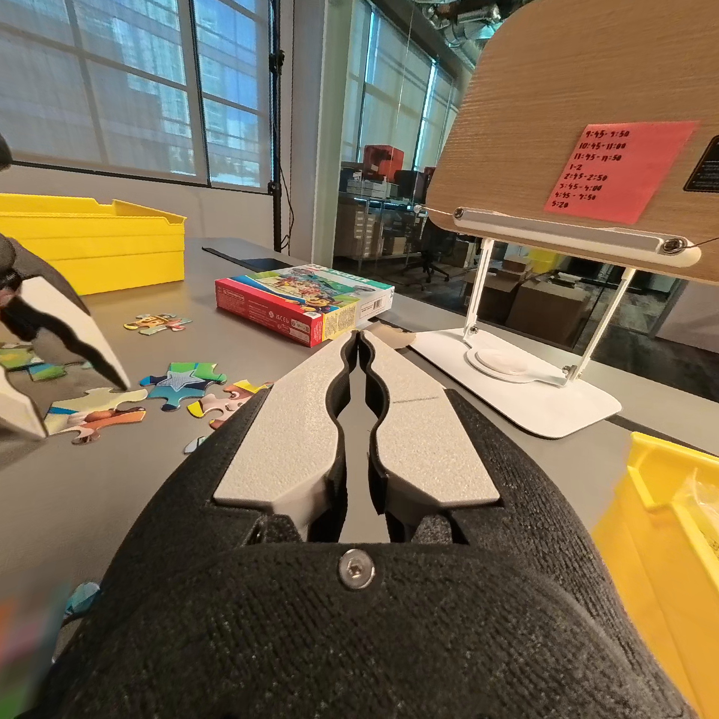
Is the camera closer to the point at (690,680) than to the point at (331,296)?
yes
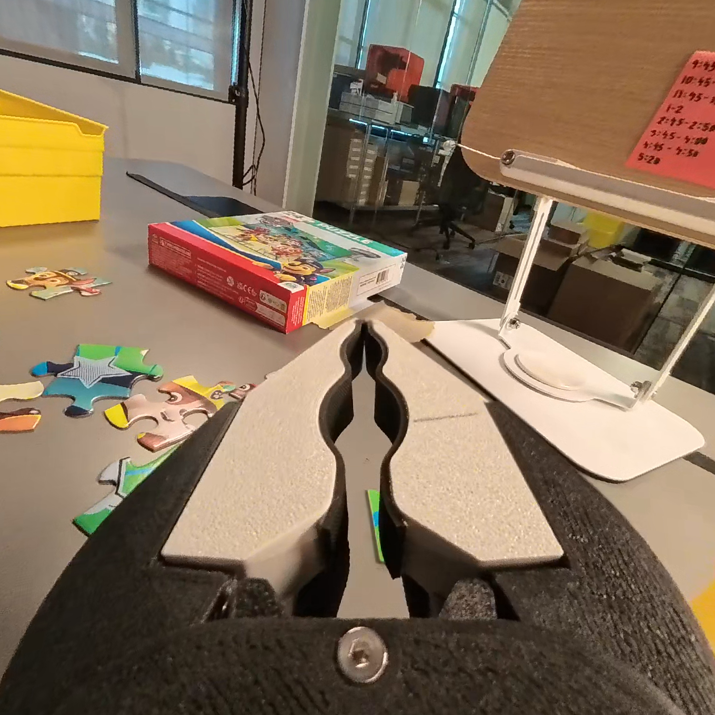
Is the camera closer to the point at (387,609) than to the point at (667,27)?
yes
